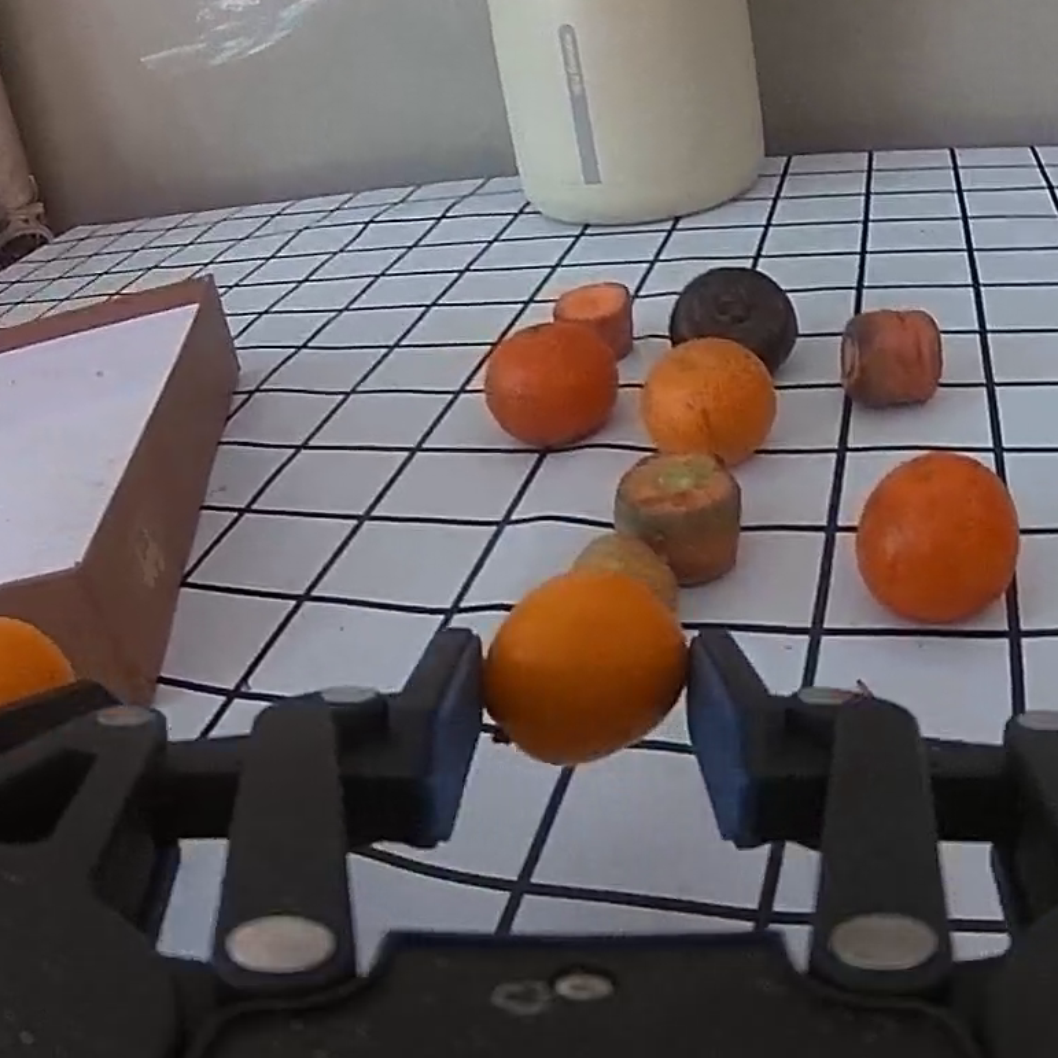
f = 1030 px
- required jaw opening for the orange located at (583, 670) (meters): 0.026
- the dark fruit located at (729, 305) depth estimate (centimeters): 33.8
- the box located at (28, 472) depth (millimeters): 365
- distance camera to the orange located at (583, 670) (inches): 4.9
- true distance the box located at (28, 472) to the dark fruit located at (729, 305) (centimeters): 27.8
